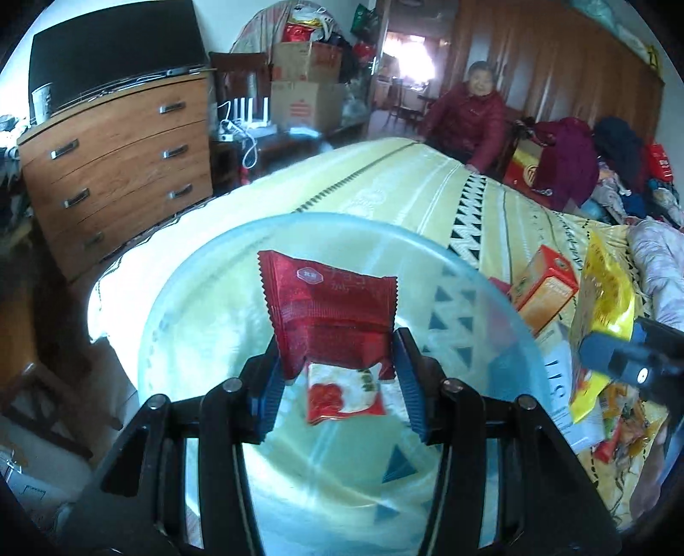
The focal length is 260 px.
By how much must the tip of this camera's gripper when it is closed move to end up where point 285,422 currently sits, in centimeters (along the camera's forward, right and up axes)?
(9.0, -5.0, -11.0)

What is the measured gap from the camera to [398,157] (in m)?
0.897

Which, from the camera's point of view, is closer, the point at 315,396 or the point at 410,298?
the point at 315,396

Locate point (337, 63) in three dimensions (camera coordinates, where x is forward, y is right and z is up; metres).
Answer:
(1.315, -0.005, 1.361)

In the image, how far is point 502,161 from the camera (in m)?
1.395

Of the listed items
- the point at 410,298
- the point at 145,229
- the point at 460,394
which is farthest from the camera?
the point at 145,229

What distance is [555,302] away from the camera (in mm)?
299

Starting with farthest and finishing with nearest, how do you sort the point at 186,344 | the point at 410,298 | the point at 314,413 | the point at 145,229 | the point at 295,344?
the point at 145,229
the point at 410,298
the point at 186,344
the point at 314,413
the point at 295,344

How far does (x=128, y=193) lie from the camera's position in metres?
0.676

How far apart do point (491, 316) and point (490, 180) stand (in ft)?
3.485

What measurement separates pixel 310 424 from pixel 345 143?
1881mm

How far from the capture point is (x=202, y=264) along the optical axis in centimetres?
20.7

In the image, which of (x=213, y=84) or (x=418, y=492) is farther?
(x=213, y=84)

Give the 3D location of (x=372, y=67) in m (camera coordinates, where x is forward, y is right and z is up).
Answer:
(1.604, 0.273, 1.631)

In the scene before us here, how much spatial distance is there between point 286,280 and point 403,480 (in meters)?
0.233

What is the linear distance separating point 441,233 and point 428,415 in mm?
551

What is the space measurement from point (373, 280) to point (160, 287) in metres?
0.321

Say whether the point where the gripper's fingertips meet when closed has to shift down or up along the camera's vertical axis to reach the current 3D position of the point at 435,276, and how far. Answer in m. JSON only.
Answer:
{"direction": "up", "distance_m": 0.030}

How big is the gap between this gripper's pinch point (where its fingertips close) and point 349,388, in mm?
141

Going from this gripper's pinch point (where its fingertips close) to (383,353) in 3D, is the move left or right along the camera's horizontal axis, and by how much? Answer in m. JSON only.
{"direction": "right", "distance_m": 0.020}

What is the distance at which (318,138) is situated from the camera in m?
1.439

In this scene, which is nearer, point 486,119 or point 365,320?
point 365,320

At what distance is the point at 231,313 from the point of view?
0.986ft

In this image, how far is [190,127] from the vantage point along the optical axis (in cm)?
77.3

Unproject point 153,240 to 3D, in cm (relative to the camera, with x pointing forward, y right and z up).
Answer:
(36.4, -31.3, 5.6)

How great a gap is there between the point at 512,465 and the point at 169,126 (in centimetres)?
108.5

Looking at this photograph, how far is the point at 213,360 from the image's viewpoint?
0.249 m
